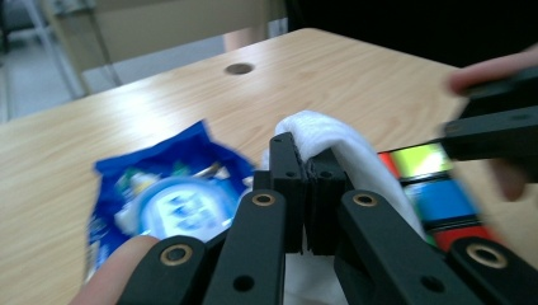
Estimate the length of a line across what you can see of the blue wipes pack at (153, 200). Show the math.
Actual size ≈ 14.0 cm
Edges: (89, 225), (250, 163)
Size in pixels = √((250 - 89)² + (225 - 163)²) = 173 px
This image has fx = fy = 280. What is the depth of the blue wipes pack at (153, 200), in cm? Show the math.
Depth = focal length · actual size / size in pixels = 280 · 14.0 / 173 = 22.7 cm
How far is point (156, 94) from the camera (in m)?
0.411
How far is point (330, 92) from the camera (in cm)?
39.3
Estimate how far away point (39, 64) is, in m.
2.380
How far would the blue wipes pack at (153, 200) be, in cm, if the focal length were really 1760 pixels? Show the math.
Depth = focal length · actual size / size in pixels = 1760 · 14.0 / 173 = 142.4 cm
